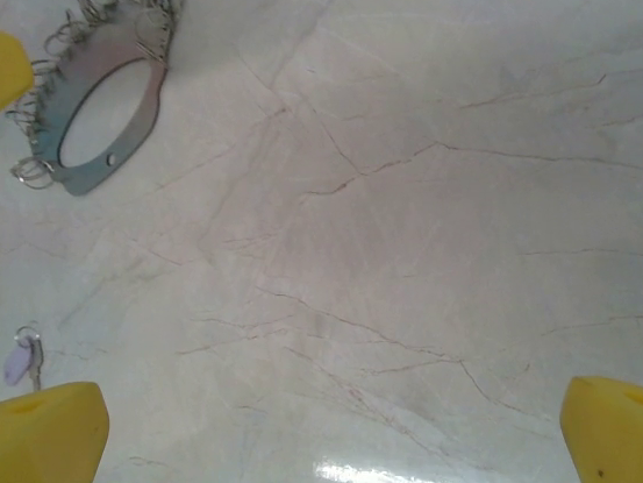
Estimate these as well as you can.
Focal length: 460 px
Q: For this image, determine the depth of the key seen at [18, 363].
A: Roughly 35.2 cm.
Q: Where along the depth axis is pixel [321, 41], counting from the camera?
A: Roughly 21.8 cm.
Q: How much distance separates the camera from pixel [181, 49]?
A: Roughly 27.4 cm.
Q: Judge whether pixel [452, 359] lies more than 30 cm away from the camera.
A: No.
